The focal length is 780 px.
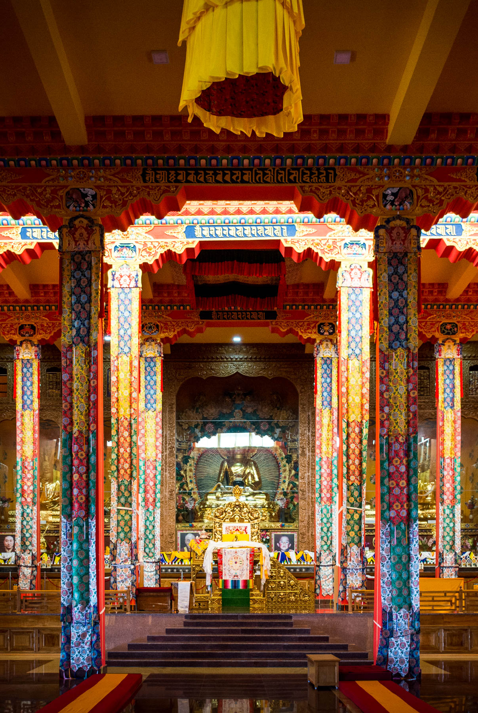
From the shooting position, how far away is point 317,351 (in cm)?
1631

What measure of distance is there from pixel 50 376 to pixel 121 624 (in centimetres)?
1081

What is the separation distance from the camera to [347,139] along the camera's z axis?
856cm

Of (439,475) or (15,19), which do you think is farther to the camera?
(439,475)

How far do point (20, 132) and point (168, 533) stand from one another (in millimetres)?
13615

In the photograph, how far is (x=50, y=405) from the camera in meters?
20.8

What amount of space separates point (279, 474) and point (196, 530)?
260cm

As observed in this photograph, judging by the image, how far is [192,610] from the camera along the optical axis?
39.6ft

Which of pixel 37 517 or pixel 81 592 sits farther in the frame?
pixel 37 517

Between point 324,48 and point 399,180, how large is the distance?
1821 mm

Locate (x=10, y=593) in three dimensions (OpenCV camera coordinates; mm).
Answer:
(-3818, 3947, 12953)

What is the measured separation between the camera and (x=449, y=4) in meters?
6.60

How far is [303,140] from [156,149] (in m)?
1.63

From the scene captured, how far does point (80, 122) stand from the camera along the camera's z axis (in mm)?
8148

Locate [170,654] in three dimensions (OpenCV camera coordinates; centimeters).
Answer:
(-89, 388, 1011)

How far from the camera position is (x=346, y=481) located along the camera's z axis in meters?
11.3

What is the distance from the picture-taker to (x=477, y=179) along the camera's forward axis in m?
8.61

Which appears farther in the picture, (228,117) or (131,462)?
(131,462)

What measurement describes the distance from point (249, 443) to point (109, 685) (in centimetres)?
1322

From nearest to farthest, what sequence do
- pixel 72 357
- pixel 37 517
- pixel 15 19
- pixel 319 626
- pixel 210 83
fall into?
pixel 210 83, pixel 15 19, pixel 72 357, pixel 319 626, pixel 37 517

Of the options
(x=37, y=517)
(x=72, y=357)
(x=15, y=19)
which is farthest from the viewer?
(x=37, y=517)

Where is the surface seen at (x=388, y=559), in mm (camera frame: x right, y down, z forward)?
(1557, 2111, 8078)

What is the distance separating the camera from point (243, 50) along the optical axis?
15.4 ft
